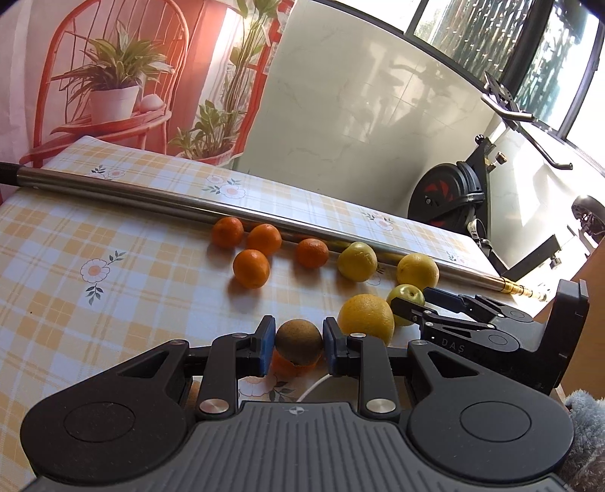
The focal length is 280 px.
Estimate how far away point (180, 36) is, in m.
0.51
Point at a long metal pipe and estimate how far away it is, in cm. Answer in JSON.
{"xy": [112, 192], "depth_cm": 27.9}
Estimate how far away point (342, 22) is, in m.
0.94
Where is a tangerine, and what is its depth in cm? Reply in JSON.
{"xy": [250, 265], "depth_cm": 26.1}
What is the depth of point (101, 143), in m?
0.40
